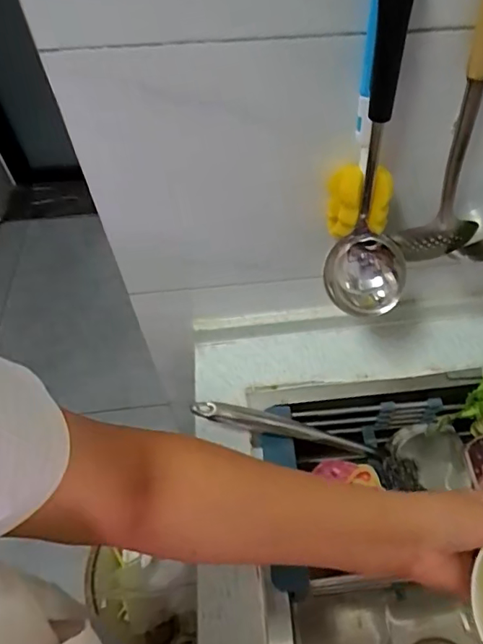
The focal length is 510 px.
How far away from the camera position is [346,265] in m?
0.516

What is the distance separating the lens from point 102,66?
0.378 metres

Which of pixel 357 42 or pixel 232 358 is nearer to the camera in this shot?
pixel 357 42

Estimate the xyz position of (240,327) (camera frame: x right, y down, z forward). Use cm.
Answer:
(-0.1, 0.5, 68.3)

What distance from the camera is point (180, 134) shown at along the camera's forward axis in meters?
0.442

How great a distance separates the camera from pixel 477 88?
1.250ft

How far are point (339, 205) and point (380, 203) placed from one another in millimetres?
39

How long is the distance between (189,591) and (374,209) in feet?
2.662

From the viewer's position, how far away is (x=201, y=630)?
52.0cm

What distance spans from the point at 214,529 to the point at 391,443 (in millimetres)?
363

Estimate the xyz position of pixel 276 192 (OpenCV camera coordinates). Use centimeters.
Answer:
(3.5, -13.0, 49.8)

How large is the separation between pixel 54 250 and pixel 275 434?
1506mm

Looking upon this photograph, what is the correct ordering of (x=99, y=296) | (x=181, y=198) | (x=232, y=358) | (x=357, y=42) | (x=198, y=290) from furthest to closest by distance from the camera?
(x=99, y=296)
(x=232, y=358)
(x=198, y=290)
(x=181, y=198)
(x=357, y=42)

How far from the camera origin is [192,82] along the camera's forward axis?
0.388 m

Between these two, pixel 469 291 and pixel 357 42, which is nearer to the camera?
pixel 357 42

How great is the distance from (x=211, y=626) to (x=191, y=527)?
0.200 metres

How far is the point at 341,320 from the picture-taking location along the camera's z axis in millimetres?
690

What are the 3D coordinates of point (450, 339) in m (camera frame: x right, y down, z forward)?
(0.291, 0.024, 0.695)

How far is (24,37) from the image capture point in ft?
3.911

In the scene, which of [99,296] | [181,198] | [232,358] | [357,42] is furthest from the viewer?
[99,296]

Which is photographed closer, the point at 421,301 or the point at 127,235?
the point at 127,235

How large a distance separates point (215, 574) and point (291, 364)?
25.3cm

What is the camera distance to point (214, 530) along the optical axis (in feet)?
1.248
